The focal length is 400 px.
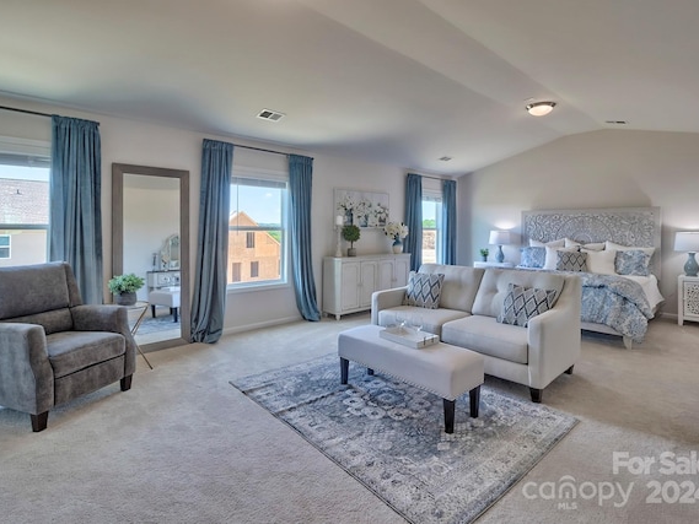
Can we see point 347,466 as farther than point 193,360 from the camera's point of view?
No

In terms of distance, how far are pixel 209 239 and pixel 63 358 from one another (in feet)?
6.96

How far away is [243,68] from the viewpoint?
3.39 m

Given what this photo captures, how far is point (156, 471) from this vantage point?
2.14 metres

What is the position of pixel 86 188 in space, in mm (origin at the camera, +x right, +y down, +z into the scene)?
(-2471, -692, 3698)

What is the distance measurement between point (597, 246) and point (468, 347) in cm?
414

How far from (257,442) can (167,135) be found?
3430 millimetres

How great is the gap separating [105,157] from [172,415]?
2665 millimetres

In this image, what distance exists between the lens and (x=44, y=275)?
323cm

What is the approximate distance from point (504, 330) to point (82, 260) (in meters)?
3.88

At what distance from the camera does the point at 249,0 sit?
2.62 meters

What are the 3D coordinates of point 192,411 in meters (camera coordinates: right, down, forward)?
(-1.14, 1.08, 2.85)

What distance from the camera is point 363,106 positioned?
14.3 ft

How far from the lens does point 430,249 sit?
7825 mm

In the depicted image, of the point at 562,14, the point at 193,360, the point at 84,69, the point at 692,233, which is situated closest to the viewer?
the point at 562,14

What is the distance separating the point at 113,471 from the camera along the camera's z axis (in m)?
2.14

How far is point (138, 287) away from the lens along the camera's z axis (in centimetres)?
367

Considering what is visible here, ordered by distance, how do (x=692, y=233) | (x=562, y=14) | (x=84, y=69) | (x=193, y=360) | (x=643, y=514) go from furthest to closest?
(x=692, y=233), (x=193, y=360), (x=84, y=69), (x=562, y=14), (x=643, y=514)

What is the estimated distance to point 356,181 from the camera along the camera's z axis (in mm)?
6310

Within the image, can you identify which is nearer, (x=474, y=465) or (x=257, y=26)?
(x=474, y=465)

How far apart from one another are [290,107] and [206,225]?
1628 mm

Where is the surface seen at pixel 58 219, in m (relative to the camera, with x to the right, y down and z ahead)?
(-2.65, -0.39, 3.58)

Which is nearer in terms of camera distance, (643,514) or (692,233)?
(643,514)
